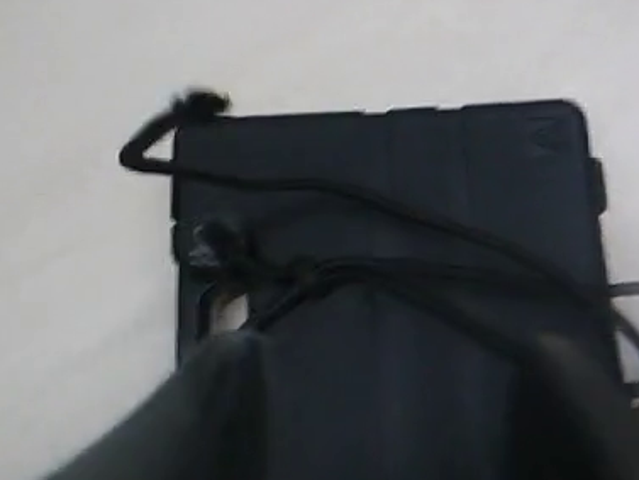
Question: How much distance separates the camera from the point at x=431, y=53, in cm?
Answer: Roughly 47.9 centimeters from the viewpoint.

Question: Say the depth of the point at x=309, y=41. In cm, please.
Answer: 49.6 centimeters.

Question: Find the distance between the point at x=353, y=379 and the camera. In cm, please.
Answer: The camera is 38.5 centimeters from the point at x=353, y=379.

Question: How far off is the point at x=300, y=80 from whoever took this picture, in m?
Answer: 0.491 meters.

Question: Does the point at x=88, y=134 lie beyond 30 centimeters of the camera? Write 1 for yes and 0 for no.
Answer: 1

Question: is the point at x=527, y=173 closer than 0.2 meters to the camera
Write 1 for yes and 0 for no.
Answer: 0

